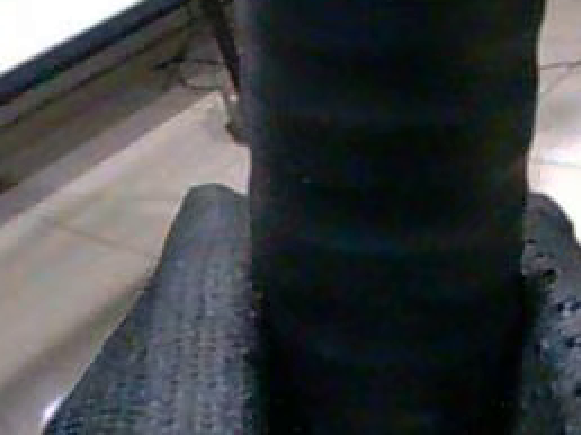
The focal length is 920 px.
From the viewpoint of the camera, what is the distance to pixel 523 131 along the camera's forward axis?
0.228 feet

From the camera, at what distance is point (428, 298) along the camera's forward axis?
0.232ft

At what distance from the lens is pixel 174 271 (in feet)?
0.26

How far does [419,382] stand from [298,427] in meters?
0.01

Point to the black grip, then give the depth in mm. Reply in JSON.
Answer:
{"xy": [392, 185], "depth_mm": 66}

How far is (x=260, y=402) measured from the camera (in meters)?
0.07

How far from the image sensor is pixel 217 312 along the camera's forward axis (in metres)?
0.07

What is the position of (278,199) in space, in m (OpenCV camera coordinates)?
(-0.001, -0.001, 0.070)

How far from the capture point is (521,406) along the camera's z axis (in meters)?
0.08

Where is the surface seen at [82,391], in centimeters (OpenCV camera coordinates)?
(-1.5, 1.3, 6.7)

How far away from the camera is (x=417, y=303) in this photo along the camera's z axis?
0.07 metres

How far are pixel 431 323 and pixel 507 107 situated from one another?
18mm

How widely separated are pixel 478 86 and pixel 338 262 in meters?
0.02

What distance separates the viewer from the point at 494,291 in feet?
0.24

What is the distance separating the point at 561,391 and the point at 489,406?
0.034 feet
